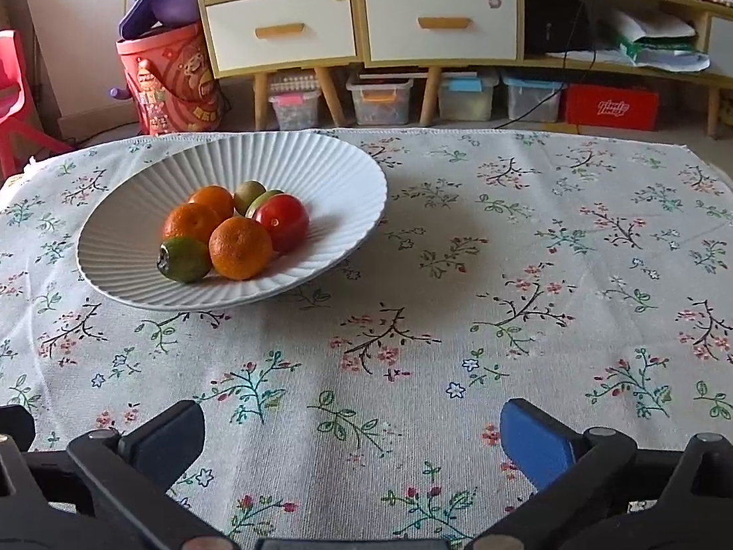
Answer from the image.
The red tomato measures 2.6 cm across.
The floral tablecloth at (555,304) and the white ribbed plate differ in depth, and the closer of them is the floral tablecloth.
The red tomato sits 28.3 cm from the camera.
